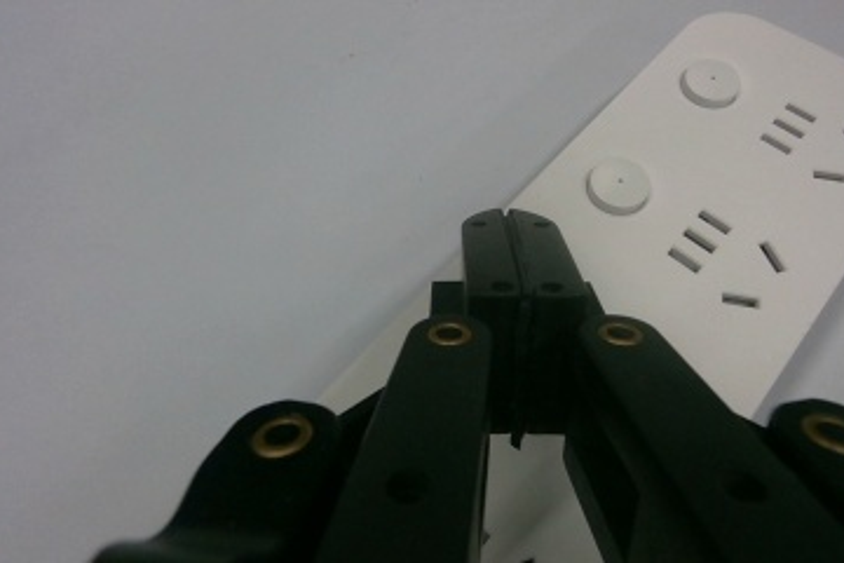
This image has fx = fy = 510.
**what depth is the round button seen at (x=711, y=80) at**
That's 13.2 centimeters.

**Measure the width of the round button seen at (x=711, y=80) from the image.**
1.5 centimeters

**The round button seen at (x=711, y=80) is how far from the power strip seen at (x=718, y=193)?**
approx 3.3 centimeters

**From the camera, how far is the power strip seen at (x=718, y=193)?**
Depth: 12.1 centimeters.

